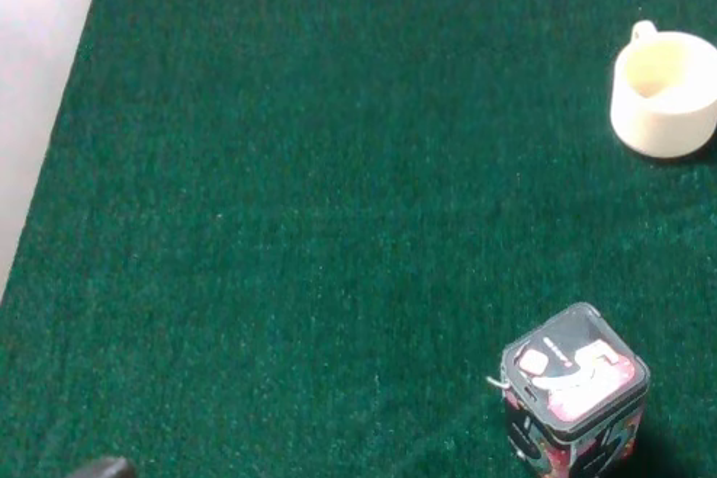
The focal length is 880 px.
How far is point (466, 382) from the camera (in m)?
0.406
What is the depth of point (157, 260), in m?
0.459
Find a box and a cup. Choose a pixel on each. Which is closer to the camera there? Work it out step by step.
Box: pixel (572, 382), depth ≈ 31.2 cm
Cup: pixel (669, 74), depth ≈ 47.5 cm
Depths: 31.2 < 47.5
Closer to the camera: box
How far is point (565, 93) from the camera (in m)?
0.497
